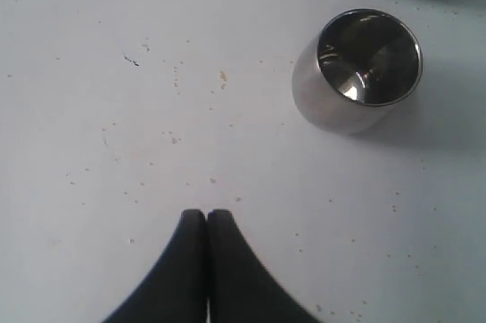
Prompt: Jaw opening for the small steel cup?
Response: 9 centimetres

Prompt: Compute the depth of the small steel cup in camera coordinates.
Response: 33 centimetres

